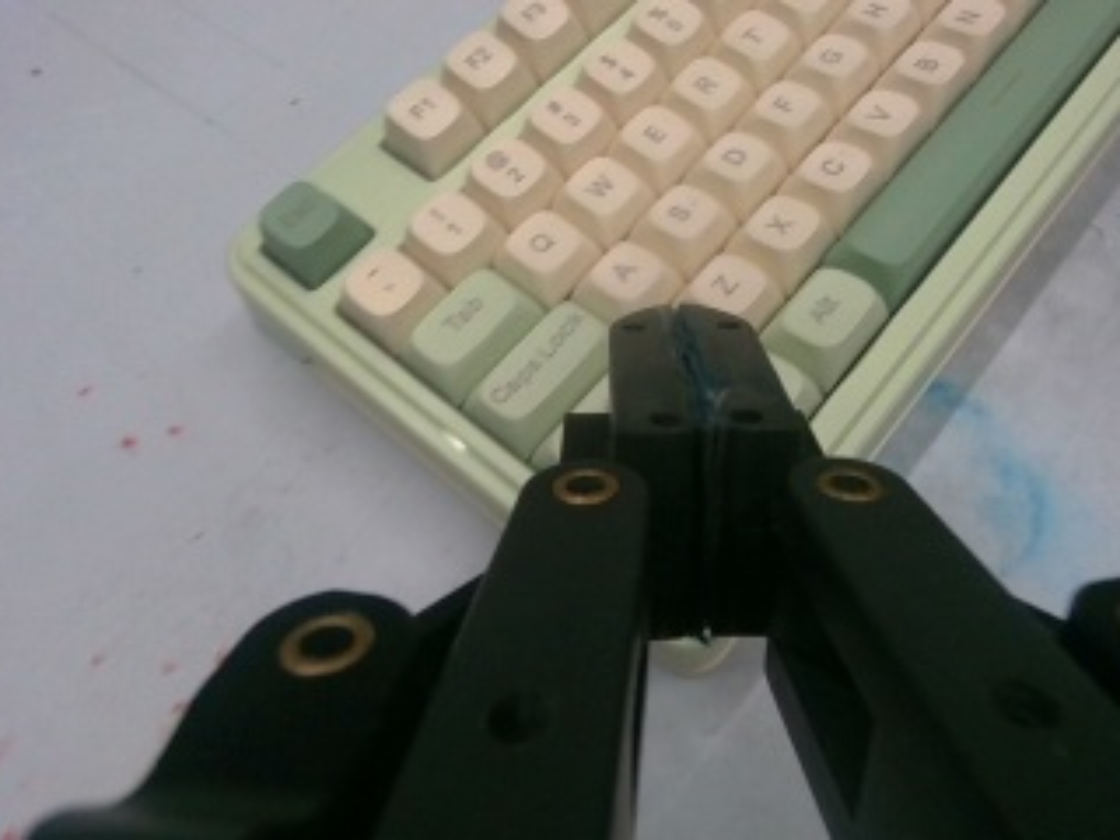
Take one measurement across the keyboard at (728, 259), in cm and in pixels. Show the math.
Real size ≈ 17.3 cm
Opposite edges: (232, 259), (1016, 259)
Apparent size = 1016 − 232 = 784 px
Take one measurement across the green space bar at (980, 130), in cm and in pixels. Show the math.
Real size ≈ 1.8 cm
Opposite edges: (953, 108), (1016, 159)
Apparent size = √((1016 − 953)² + (159 − 108)²) = 81 px
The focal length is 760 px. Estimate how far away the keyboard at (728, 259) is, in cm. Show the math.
Depth = focal length × real size ÷ apparent size = 760 × 17.3 ÷ 784 = 16.8 cm
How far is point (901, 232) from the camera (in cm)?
15.4
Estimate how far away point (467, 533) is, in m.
0.168
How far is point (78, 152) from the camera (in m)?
0.241
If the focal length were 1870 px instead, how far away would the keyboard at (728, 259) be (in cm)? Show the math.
Depth = focal length × real size ÷ apparent size = 1870 × 17.3 ÷ 784 = 41.3 cm
